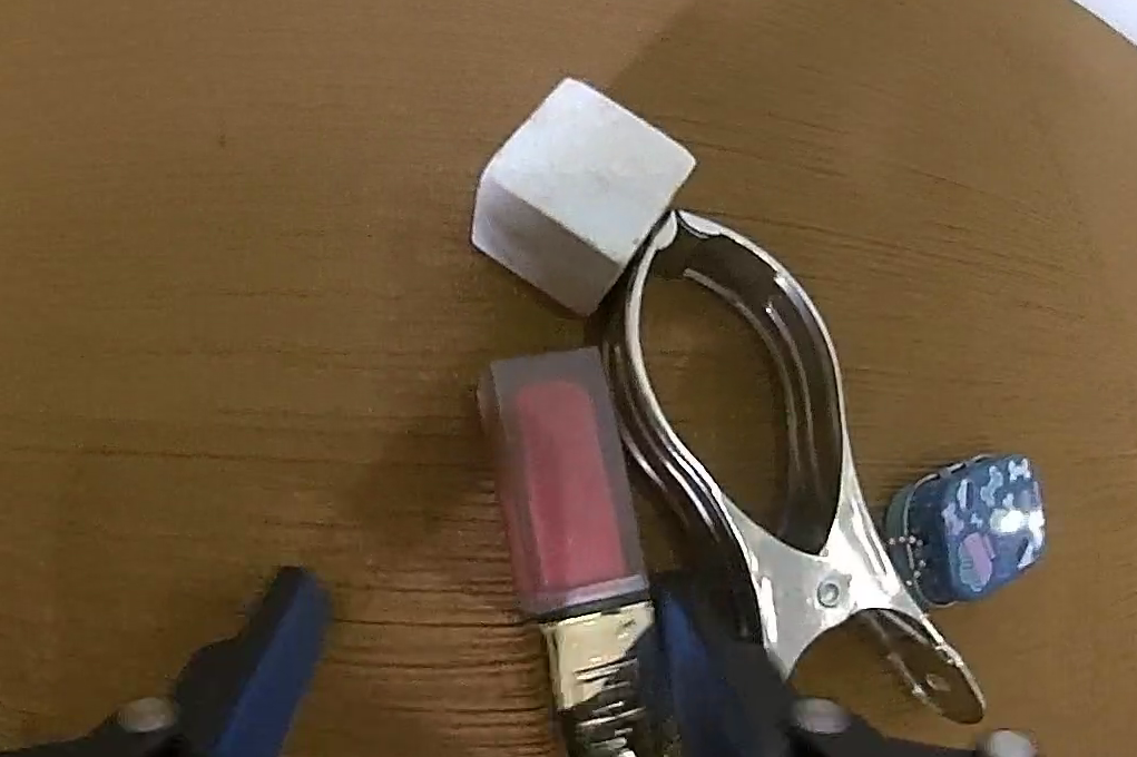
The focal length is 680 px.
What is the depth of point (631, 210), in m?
0.124
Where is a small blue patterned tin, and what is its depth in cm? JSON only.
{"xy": [967, 530], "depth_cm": 12.1}
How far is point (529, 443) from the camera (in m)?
0.114
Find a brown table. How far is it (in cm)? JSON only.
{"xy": [50, 251], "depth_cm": 13.0}
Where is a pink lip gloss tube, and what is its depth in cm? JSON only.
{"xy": [568, 487], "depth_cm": 11.3}
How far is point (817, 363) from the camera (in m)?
0.132
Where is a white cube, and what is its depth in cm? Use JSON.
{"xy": [582, 186], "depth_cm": 12.4}
